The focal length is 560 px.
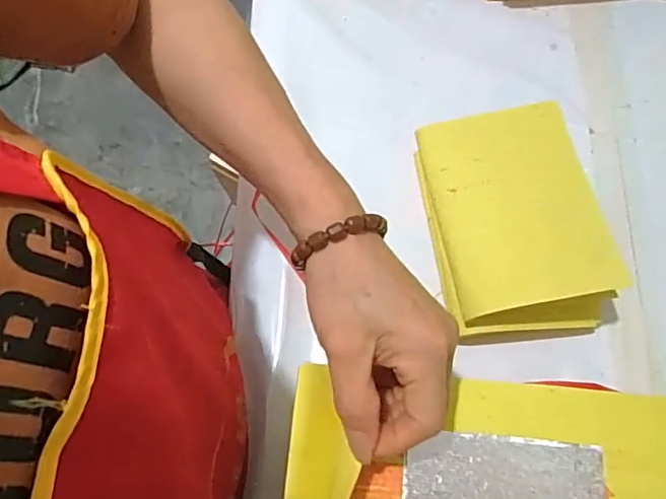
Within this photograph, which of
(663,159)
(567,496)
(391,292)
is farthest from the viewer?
(663,159)

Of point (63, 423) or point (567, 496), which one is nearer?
point (63, 423)

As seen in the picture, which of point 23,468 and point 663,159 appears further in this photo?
point 663,159

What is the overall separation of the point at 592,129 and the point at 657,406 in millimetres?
278

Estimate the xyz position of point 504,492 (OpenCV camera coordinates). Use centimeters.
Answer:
(8.9, 12.6, 29.2)

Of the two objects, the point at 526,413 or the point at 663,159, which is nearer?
the point at 526,413

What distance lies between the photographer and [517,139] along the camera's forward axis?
0.43 m

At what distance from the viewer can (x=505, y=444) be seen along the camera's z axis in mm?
299

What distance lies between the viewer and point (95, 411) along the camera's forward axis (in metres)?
0.18

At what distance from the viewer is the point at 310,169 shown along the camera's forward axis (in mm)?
276

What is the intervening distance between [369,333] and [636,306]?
11.82 inches

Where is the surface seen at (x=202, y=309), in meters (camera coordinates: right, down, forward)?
(-0.073, 0.034, 0.314)

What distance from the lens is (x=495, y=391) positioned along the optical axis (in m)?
0.31

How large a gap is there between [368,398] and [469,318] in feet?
0.54

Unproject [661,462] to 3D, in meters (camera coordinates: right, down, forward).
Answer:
(0.172, 0.112, 0.295)

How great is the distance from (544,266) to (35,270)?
321 mm

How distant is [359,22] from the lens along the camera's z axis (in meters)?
0.53

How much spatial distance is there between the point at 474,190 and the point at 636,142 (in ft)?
0.60

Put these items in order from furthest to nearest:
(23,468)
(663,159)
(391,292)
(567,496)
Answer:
(663,159) > (567,496) > (391,292) > (23,468)

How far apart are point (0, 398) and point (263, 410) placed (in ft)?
0.88

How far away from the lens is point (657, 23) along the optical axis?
532 millimetres

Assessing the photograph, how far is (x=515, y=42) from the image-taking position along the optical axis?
51.8 cm

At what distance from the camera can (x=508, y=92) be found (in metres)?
0.51
